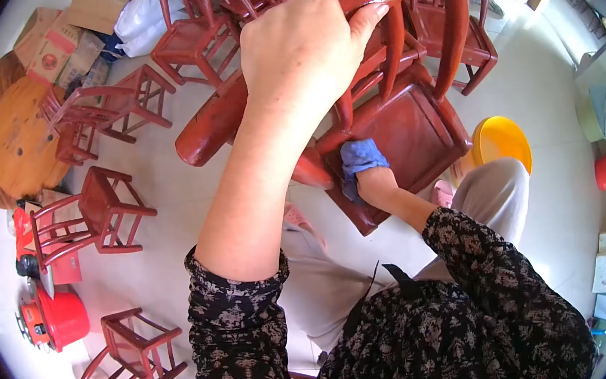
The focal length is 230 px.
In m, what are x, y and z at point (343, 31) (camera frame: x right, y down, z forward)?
(0.025, -0.100, 0.120)

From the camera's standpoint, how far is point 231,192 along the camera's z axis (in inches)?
5.65

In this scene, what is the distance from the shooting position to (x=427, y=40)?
56.2 cm

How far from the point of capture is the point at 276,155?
5.37 inches

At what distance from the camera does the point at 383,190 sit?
419 mm

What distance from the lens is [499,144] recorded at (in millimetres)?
515

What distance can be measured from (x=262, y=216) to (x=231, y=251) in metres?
0.04

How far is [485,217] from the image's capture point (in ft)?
1.15

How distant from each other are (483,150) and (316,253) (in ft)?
1.91

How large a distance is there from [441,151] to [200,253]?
0.55 meters

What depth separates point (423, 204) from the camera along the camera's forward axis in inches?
14.45

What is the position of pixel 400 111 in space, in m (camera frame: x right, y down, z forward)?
(0.226, -0.180, 0.478)

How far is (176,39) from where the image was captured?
85.3 cm

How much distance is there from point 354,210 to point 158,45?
116.6 cm

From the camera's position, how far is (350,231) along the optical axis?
0.87 meters

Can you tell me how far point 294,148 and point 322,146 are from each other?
367mm

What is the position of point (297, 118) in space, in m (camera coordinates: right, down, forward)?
(-0.004, -0.042, 0.131)
